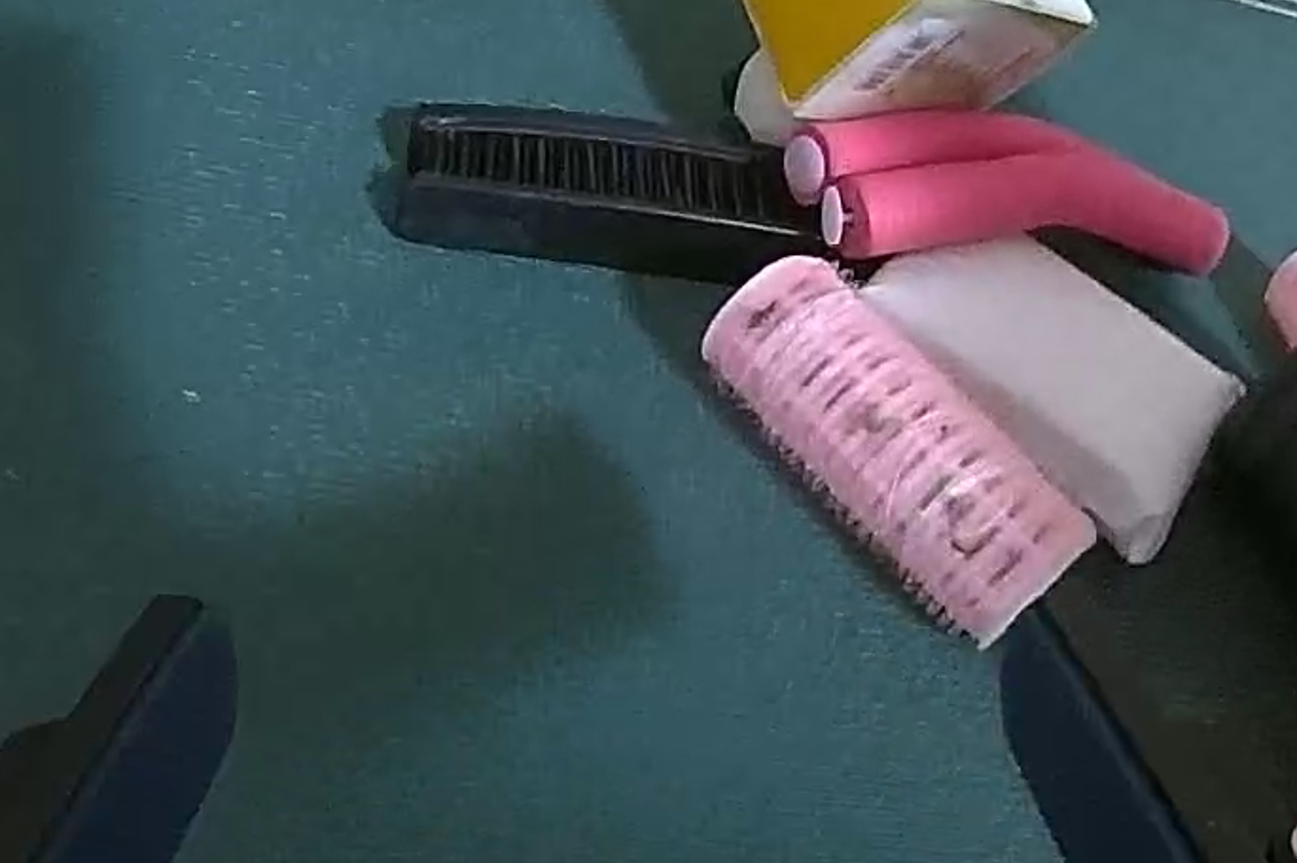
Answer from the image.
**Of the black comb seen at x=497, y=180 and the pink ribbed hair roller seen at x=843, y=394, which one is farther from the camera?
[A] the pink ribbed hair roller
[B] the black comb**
[B]

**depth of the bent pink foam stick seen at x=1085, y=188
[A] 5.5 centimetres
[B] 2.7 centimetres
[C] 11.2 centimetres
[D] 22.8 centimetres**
[D]

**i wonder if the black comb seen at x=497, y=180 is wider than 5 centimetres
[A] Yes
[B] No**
[B]

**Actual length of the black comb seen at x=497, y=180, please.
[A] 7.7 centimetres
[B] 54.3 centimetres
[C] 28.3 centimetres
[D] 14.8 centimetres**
[A]

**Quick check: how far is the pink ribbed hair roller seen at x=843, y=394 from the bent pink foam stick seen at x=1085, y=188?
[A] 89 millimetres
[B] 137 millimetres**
[A]

